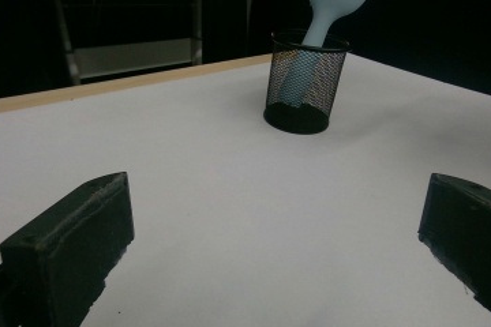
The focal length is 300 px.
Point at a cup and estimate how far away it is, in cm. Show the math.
Location: (306, 66)
Endpoints: (298, 132), (310, 47)
Span in pixels = sqrt((310 - 298)^2 + (132 - 47)^2) = 86 px
Real span ≈ 9.4 cm
Depth = focal length * real span / span in pixels = 300 * 9.4 / 86 = 32.8 cm
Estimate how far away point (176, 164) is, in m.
0.275
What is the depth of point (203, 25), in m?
1.885
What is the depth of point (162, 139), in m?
0.309
